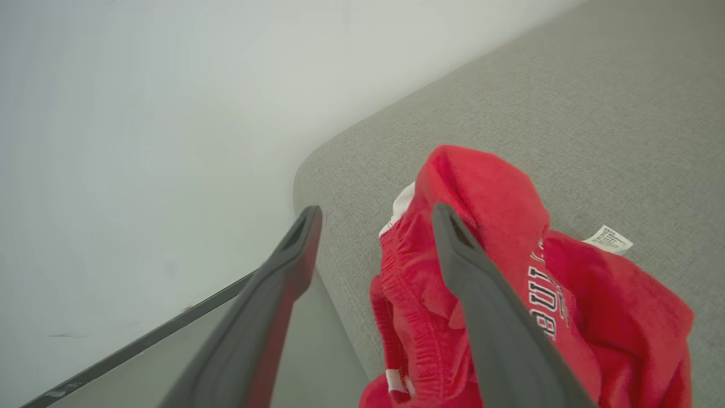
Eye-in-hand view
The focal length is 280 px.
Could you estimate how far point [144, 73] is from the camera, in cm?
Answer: 34.9 centimeters
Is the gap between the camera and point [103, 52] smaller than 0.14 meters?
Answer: Nope
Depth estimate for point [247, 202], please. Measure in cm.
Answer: 59.6 centimeters
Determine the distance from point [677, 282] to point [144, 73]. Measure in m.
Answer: 0.604 meters
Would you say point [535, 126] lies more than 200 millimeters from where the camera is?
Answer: Yep
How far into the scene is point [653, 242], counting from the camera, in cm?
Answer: 25.2 centimeters
